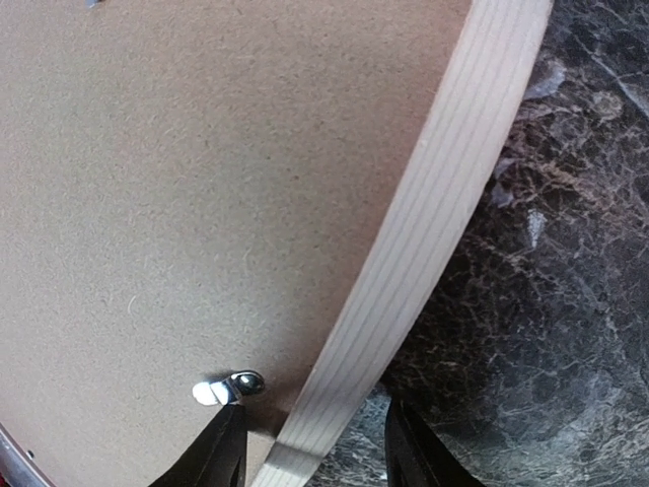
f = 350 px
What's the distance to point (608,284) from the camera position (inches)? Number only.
2.7
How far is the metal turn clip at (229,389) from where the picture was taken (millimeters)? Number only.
101
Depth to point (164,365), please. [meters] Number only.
0.104
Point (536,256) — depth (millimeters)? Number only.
73
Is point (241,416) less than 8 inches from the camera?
yes
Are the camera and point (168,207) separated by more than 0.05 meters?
yes
